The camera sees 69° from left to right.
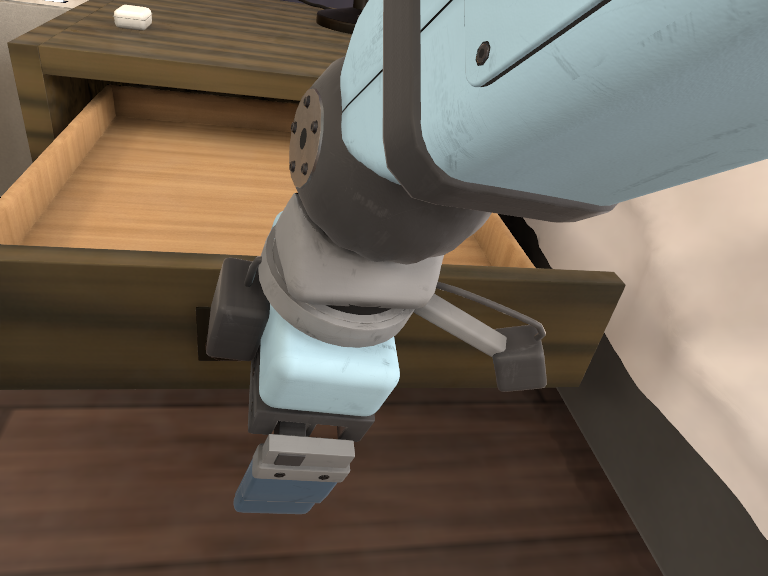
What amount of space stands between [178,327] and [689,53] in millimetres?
331

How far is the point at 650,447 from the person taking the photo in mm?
593

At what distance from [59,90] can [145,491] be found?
0.475 m

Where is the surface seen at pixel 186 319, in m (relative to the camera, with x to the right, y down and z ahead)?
(-0.124, 0.020, 0.349)

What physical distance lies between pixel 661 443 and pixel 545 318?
0.287 m

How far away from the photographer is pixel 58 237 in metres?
0.453

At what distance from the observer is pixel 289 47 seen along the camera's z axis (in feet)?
2.396

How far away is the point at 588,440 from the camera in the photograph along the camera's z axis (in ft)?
2.316

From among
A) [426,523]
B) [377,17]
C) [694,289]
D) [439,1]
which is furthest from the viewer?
[426,523]

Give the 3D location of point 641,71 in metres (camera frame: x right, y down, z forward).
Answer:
(0.036, -0.031, 0.078)

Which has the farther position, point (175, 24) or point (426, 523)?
point (175, 24)

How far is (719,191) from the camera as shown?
1.398 feet

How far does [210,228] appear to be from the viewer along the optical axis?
1.643ft

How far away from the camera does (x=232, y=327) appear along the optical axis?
235mm

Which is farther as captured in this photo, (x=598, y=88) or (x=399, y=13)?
(x=399, y=13)

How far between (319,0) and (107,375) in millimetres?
1072

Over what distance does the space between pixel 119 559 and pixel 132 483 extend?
0.096 metres

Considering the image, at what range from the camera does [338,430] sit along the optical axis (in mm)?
256

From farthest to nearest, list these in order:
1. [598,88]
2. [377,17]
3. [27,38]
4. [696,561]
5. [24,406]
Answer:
[24,406] > [27,38] > [696,561] > [377,17] > [598,88]

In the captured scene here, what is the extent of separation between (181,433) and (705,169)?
2.447ft

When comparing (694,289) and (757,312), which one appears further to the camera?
(694,289)

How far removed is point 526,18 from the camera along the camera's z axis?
8.9cm

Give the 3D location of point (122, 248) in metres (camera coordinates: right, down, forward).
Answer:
(-0.214, -0.032, 0.453)
